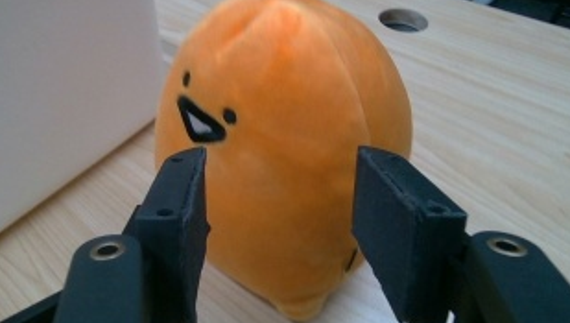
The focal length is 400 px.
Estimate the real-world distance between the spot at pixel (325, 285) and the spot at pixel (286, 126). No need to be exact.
Roughly 8 cm.
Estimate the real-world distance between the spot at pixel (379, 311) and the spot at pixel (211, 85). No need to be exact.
Roughly 15 cm.
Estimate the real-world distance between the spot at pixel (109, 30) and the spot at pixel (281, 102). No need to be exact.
Roughly 14 cm.
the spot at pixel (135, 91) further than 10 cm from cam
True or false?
True.
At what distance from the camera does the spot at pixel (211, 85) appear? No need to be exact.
Roughly 14 cm.
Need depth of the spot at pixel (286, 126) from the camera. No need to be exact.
Roughly 14 cm.
